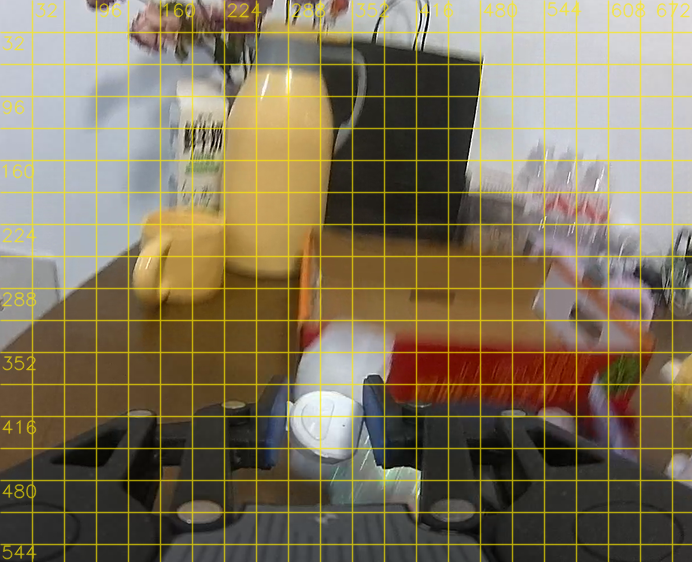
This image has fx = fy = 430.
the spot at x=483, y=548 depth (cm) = 5.3
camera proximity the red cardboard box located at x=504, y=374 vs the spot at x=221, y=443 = spot at x=221, y=443
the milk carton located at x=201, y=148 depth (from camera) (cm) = 56.2
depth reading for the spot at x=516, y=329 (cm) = 49.1
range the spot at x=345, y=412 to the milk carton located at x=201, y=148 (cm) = 52.9
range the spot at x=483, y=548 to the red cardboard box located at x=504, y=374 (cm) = 28.1
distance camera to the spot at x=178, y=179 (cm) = 56.7
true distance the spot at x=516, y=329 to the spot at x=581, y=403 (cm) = 16.2
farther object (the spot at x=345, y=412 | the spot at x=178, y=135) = spot at x=178, y=135
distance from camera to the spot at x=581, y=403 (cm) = 33.7
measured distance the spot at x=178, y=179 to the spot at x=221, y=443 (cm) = 55.8
